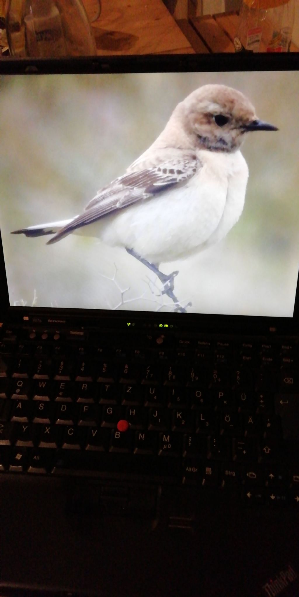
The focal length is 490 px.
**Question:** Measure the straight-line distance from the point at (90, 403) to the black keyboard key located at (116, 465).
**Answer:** 5.4 centimeters

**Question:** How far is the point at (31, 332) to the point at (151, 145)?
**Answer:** 19.5 centimeters

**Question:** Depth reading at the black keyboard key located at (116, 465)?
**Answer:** 37.2 centimeters

